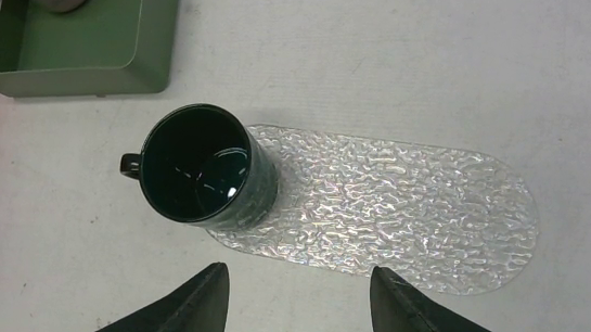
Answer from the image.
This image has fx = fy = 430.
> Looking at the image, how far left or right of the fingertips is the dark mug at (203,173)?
left 90 mm
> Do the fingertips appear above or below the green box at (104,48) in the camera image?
below
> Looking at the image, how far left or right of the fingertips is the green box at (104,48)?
left 209 mm
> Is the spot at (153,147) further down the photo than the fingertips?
no
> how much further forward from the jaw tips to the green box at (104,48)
344 mm
